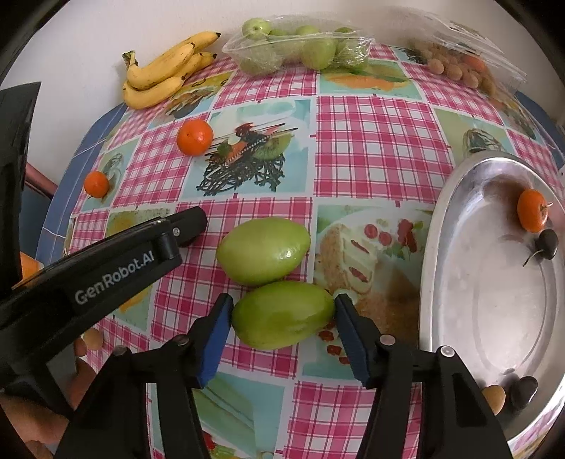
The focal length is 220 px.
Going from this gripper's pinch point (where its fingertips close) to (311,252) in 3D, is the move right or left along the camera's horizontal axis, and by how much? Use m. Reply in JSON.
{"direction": "right", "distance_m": 0.018}

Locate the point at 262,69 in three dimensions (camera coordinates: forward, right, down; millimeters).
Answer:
(204, -23, -214)

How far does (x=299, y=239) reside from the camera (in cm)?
11.8

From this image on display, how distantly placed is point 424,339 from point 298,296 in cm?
6.8

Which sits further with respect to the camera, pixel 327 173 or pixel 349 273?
pixel 327 173

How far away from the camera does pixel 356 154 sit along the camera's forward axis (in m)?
0.16

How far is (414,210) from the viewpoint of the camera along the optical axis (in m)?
0.13

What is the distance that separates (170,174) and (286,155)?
124 millimetres

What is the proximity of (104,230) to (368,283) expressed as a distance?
28.9 cm

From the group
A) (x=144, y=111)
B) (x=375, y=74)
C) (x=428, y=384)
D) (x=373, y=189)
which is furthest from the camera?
(x=144, y=111)

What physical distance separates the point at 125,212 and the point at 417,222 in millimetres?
284

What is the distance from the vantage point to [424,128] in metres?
0.15

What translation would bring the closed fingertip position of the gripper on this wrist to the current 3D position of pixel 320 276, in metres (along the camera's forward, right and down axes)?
(0.005, 0.024, -0.015)

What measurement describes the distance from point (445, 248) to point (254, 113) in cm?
21.0

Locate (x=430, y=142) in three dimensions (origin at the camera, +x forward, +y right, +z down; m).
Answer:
(0.144, 0.132, -0.089)

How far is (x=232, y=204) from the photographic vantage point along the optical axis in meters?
0.17

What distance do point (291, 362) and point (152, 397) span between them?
0.13m

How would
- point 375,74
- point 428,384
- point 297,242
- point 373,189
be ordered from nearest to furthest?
point 428,384 → point 297,242 → point 373,189 → point 375,74

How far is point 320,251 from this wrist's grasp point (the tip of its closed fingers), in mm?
40

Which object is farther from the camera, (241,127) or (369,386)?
(241,127)

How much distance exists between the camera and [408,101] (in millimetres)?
161

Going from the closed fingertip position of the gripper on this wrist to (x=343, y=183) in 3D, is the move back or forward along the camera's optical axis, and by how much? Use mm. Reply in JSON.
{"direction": "forward", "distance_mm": 21}

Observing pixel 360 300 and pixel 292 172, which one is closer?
pixel 360 300

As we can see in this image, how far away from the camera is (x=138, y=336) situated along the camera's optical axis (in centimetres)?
14.9

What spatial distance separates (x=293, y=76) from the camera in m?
0.21

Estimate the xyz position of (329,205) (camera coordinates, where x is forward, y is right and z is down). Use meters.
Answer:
(0.147, 0.034, -0.026)

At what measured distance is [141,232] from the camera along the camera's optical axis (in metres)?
0.06
